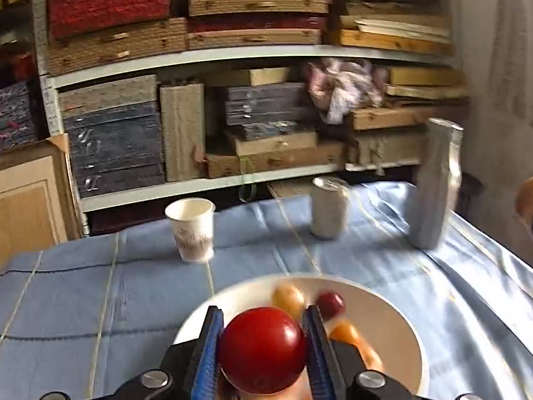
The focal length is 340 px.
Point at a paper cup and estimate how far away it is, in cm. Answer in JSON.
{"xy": [191, 229], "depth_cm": 48.4}
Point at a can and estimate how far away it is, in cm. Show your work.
Pixel: (329, 214)
Edges: (325, 240), (331, 178)
Size in the image = √((331 − 325)² + (240 − 178)²) = 62 px
Actual size ≈ 10.3 cm
Depth = focal length × actual size ÷ size in the image = 340 × 10.3 ÷ 62 = 56.5 cm
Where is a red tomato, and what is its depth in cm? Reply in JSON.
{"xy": [262, 351], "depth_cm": 9.8}
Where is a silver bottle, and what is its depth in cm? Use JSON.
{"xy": [437, 183], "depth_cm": 46.8}
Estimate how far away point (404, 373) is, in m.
0.296
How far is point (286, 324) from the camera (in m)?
0.105
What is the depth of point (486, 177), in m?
1.442
